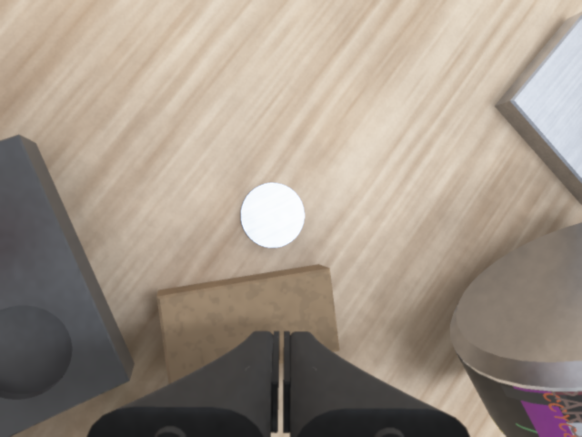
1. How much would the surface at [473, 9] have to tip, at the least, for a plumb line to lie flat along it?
90 deg
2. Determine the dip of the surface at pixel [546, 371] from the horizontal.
73 deg
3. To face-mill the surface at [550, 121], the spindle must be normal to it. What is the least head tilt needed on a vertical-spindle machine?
0 deg
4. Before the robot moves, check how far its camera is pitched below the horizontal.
76 deg
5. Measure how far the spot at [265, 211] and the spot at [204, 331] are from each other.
4.2 centimeters
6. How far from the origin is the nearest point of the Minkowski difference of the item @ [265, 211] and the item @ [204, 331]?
0.8 centimeters
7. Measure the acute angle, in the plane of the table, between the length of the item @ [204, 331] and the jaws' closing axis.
8 deg
